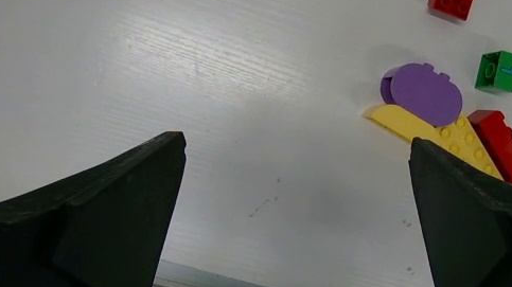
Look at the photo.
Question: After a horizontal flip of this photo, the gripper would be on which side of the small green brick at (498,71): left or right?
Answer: right

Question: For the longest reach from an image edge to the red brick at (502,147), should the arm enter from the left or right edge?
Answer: left

